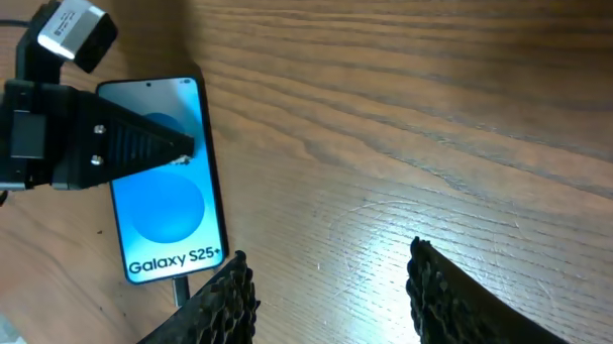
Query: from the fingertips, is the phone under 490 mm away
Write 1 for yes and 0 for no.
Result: 1
